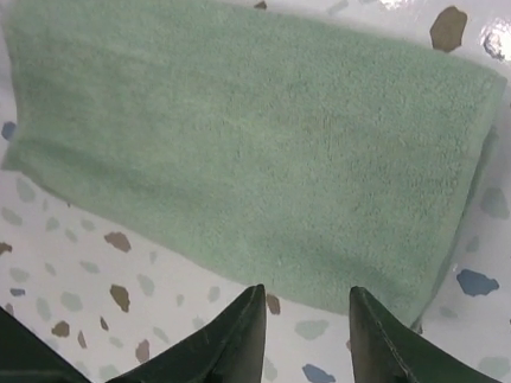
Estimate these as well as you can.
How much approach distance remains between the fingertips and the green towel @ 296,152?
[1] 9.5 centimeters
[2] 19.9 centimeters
1

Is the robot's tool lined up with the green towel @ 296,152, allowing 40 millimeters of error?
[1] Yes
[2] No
1

